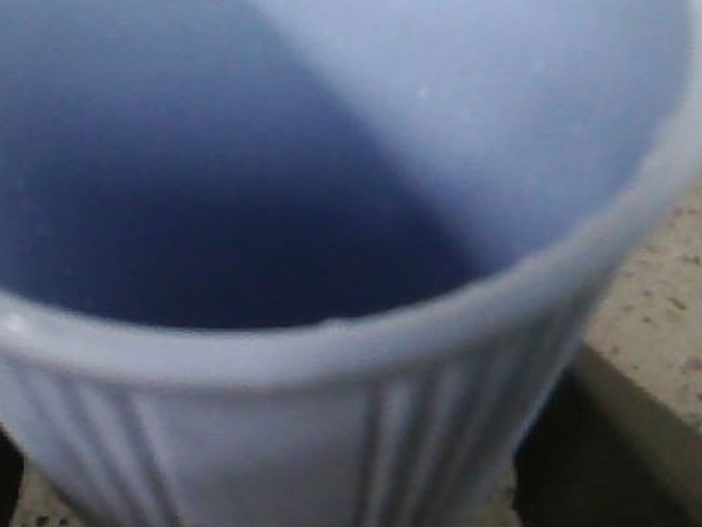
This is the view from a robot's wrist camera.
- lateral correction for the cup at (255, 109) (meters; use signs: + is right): -0.003
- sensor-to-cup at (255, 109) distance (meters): 0.135
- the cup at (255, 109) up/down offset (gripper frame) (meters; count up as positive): 0.030
